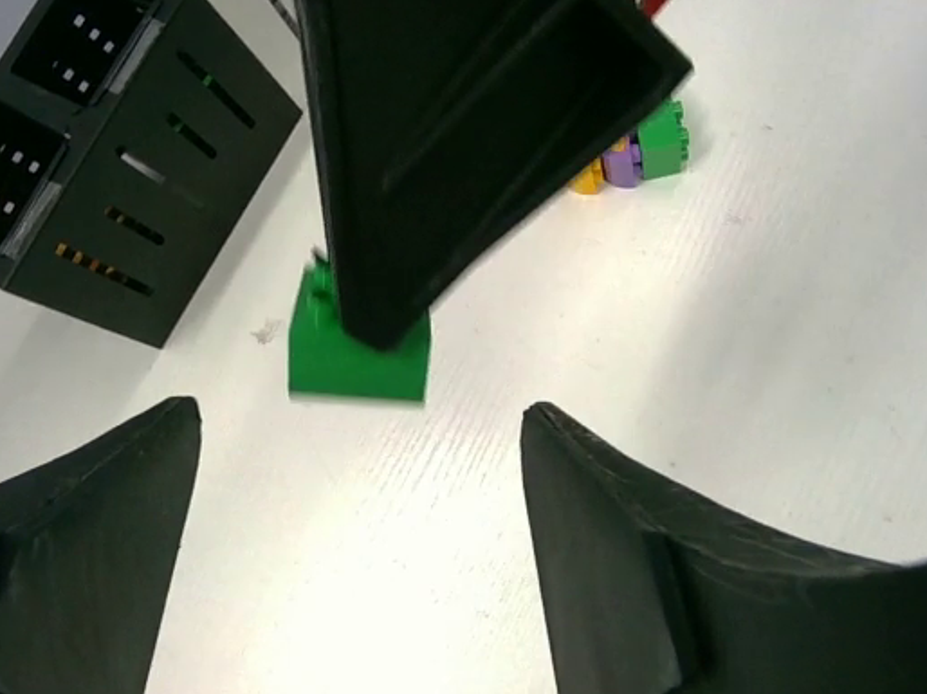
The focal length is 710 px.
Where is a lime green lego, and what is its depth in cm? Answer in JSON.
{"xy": [662, 136], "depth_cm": 35.2}
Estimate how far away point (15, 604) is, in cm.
7.7
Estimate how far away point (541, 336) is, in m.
0.379
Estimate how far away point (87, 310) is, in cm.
40.5
